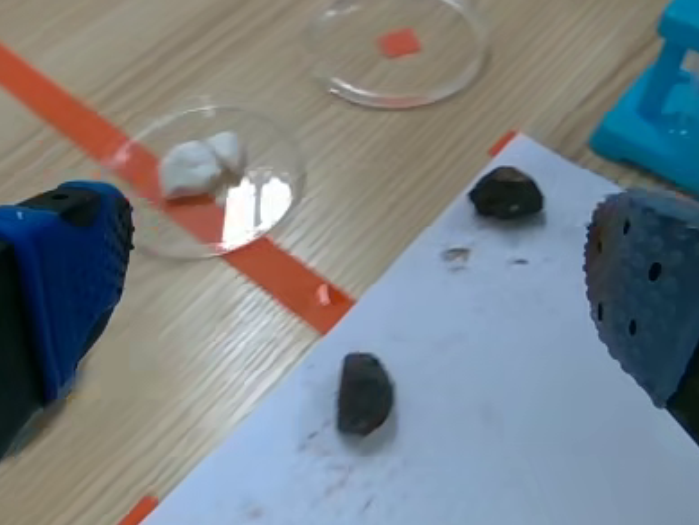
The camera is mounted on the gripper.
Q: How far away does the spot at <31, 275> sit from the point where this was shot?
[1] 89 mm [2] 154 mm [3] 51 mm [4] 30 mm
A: [1]
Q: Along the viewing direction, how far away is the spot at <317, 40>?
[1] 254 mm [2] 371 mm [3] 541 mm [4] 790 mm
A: [2]
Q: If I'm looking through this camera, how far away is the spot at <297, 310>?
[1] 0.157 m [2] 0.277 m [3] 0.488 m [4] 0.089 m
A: [2]
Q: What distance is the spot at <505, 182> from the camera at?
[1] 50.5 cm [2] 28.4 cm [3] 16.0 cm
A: [2]
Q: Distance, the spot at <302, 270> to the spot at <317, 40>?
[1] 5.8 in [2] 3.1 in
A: [1]
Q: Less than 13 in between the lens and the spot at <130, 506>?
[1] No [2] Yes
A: [2]
